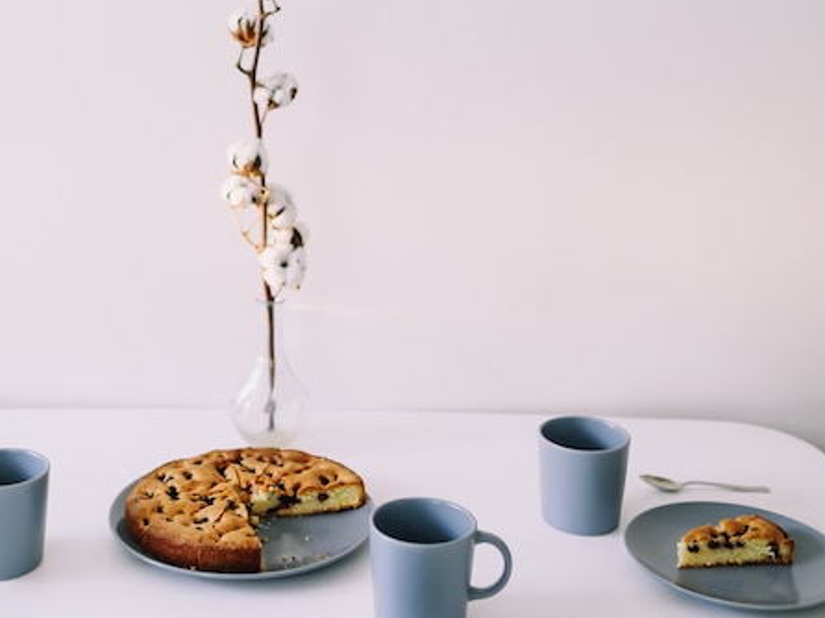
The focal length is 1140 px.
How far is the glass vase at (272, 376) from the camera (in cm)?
140.1
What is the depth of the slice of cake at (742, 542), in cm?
108.5
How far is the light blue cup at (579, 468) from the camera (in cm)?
115.7
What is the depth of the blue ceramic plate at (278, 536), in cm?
114.2
